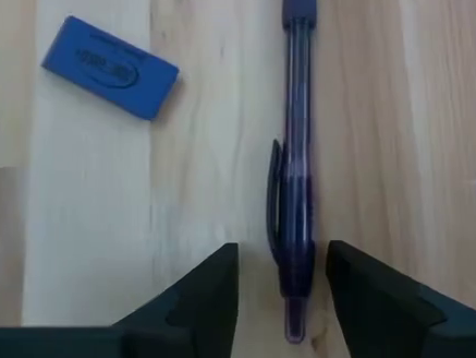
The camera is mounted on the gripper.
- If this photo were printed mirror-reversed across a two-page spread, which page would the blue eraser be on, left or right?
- right
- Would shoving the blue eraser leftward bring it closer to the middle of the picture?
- no
